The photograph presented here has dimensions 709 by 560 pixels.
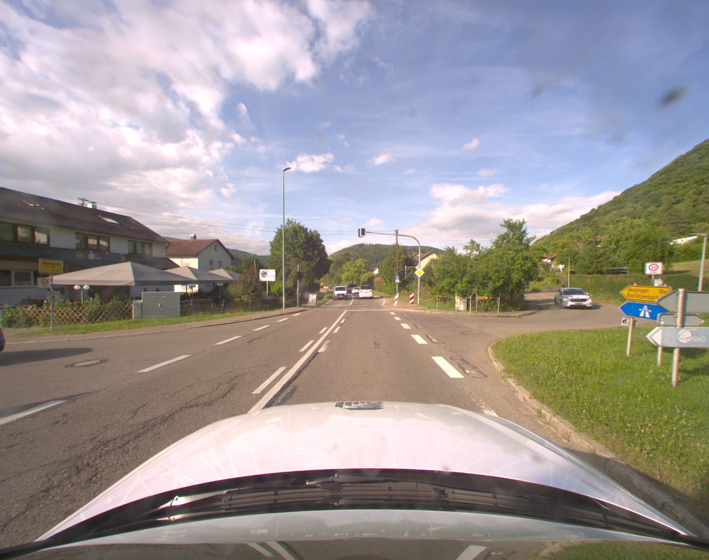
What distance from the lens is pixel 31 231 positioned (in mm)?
22564

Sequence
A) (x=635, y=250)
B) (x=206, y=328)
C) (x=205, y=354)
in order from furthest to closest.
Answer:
(x=635, y=250) → (x=206, y=328) → (x=205, y=354)

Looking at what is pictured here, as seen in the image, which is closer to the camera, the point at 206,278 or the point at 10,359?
the point at 10,359

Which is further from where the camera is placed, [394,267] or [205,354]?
[394,267]

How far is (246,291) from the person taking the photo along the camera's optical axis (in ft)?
74.3

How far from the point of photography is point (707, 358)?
632cm

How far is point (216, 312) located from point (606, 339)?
1977cm

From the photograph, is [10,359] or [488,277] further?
[488,277]

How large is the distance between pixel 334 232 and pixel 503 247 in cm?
2599

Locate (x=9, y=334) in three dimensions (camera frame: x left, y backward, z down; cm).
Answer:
(900, -765, 141)

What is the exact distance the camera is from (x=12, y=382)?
5.56 m

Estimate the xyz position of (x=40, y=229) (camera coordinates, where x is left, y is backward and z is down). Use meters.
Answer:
(25.73, -24.29, -4.02)

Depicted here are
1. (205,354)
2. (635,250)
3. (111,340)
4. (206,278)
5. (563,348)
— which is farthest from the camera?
(635,250)

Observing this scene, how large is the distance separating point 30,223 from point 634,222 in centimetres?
7632

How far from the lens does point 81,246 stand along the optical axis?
2748cm

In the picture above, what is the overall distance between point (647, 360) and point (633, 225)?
61.2 metres

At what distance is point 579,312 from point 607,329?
9926mm

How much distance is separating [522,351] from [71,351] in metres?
12.4

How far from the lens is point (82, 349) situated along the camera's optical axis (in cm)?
901

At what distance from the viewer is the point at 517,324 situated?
12.8m

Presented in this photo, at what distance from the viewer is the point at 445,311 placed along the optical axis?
18568 mm

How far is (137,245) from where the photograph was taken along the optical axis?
3162 centimetres

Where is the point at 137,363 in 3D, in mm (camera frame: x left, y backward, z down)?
(5027, -6757, 1909)
